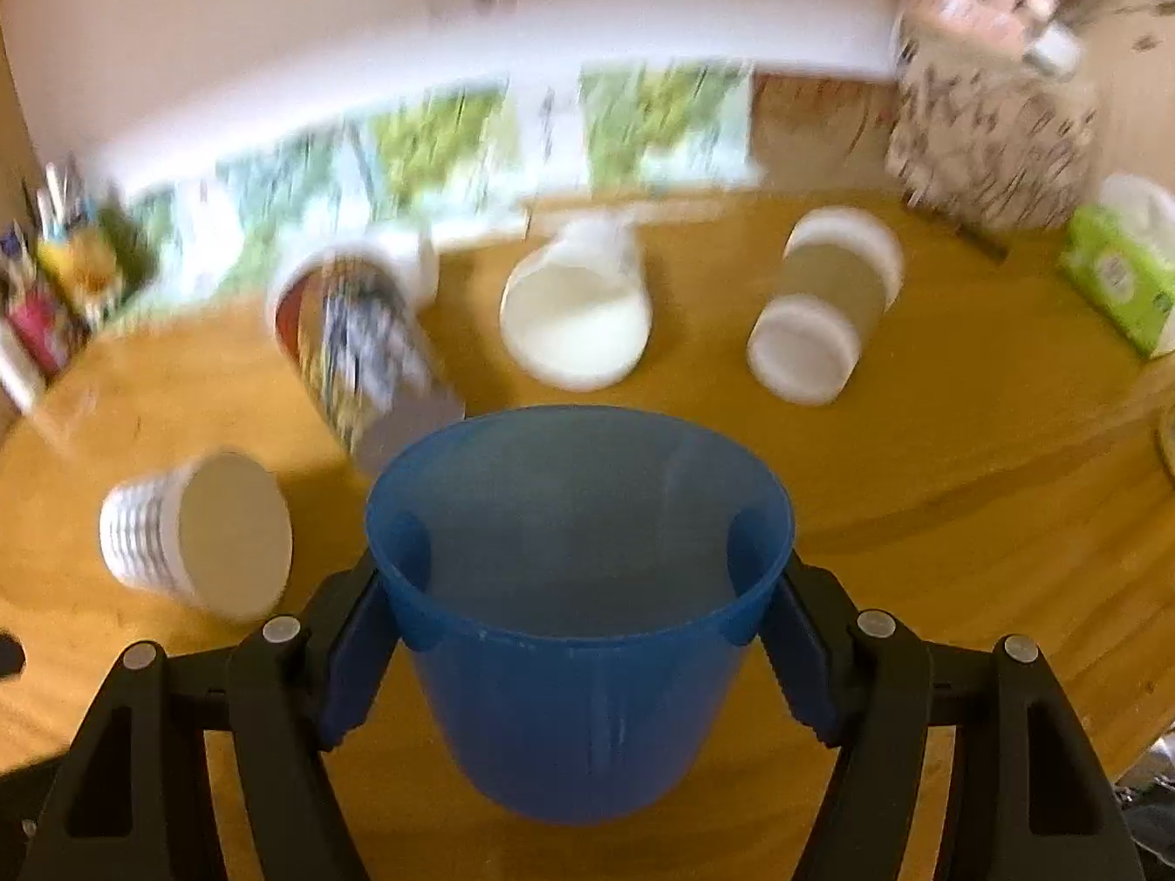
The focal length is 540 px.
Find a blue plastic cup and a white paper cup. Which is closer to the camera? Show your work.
Blue plastic cup: pixel (579, 569), depth: about 12.0 cm
White paper cup: pixel (574, 309), depth: about 25.4 cm
Compare the depths: 12.0 < 25.4
Closer: blue plastic cup
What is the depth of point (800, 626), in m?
0.08
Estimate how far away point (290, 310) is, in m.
0.24
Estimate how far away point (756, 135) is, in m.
0.45
